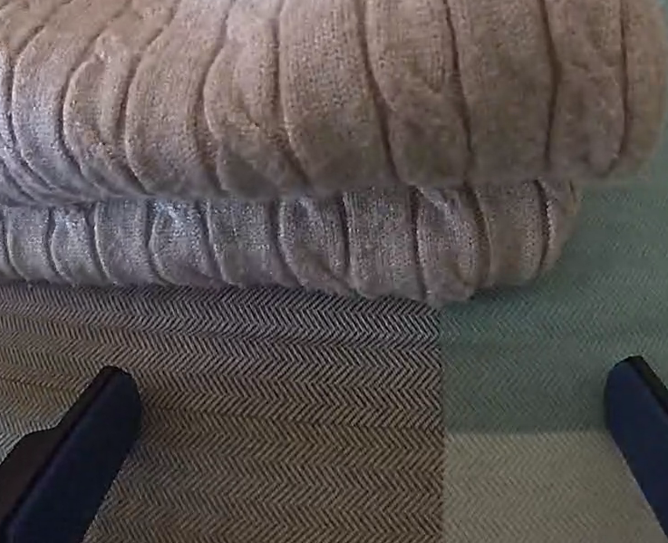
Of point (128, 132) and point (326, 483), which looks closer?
point (128, 132)

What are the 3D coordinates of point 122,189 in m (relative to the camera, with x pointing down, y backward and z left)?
(-0.014, -0.091, 0.037)

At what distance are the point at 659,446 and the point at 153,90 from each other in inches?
4.05

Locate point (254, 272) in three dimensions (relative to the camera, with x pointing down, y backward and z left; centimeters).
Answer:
(0.0, -11.1, 1.6)

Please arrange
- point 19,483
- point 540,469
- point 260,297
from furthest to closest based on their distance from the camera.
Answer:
1. point 260,297
2. point 540,469
3. point 19,483

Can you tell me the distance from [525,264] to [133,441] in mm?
86

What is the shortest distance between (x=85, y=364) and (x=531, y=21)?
0.364 feet

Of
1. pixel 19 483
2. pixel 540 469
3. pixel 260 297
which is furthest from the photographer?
pixel 260 297

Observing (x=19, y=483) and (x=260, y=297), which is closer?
(x=19, y=483)

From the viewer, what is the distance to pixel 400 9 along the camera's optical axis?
0.238 feet

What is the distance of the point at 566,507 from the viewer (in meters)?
0.10

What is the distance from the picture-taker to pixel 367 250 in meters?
0.10

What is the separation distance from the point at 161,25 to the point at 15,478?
0.08 metres

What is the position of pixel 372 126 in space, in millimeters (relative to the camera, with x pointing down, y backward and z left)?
(-21, -77, -5)

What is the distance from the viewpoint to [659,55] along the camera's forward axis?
0.07 metres

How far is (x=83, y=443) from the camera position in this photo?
3.40 inches

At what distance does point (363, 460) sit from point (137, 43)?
0.283ft

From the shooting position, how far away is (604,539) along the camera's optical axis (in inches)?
3.59

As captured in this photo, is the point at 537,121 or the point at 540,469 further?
the point at 540,469

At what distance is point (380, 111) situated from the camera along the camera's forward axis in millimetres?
76

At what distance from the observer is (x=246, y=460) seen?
0.10m

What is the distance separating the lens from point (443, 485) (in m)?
0.10

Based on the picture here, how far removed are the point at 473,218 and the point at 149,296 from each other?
7.3 cm
